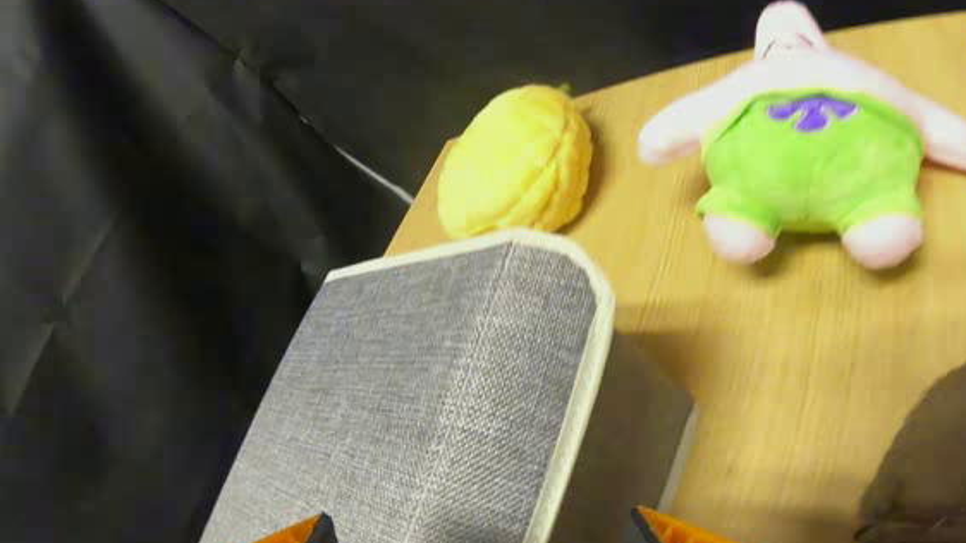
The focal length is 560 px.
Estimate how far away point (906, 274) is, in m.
0.28
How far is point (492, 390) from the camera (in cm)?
21.6
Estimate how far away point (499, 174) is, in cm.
47.7
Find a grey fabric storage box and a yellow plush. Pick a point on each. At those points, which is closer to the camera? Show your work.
Grey fabric storage box: at (430, 457), depth ≈ 21.1 cm
Yellow plush: at (514, 158), depth ≈ 47.3 cm
Comparison: 21.1 < 47.3
Answer: grey fabric storage box
